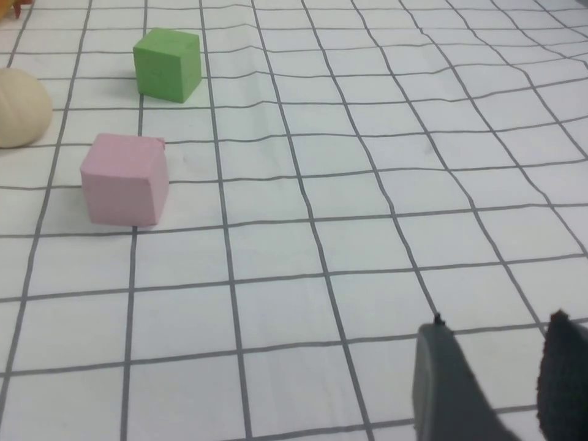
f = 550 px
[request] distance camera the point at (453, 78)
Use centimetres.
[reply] It's roughly 44.4 cm from the lens.
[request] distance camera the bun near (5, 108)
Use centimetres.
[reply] It's roughly 32.2 cm from the lens.
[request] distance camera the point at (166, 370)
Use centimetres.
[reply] It's roughly 23.4 cm from the lens.
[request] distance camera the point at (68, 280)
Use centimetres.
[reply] It's roughly 26.7 cm from the lens.
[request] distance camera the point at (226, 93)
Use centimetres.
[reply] It's roughly 40.4 cm from the lens.
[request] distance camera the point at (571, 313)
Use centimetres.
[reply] It's roughly 27.1 cm from the lens.
